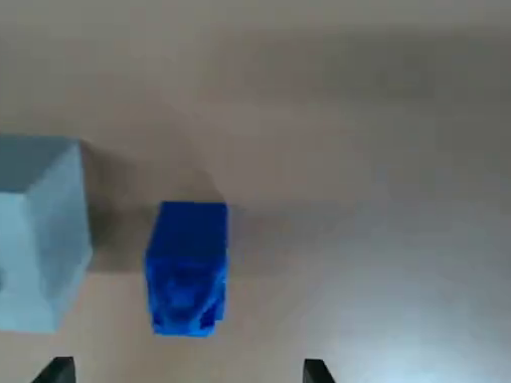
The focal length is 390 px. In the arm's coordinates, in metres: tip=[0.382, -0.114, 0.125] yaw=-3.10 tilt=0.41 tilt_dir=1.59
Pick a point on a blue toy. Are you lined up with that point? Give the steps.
Blue toy: at (186, 257)
Going straight down, the gripper lands at: (198, 279)
Offset right in the image ≈ -0.007 m
Offset up in the image ≈ 0.006 m
Image right, in the arm's axes = (cos(yaw), sin(yaw)) = (cos(-3.10), sin(-3.10)) = (-0.999, -0.042)
Image up, in the arm's axes = (-sin(yaw), cos(yaw)) = (0.042, -0.999)
Move = offset right · image right + offset up · image up = -0.007 · (-0.999, -0.042) + 0.006 · (0.042, -0.999) = (0.007, -0.006) m
New position = tip + move = (0.382, -0.114) + (0.007, -0.006) = (0.389, -0.120) m
Distance to move = √(0.007² + (-0.006)²) = 0.009 m
Lined up (within 0.02 m)? 0.009 < 0.02, so yes
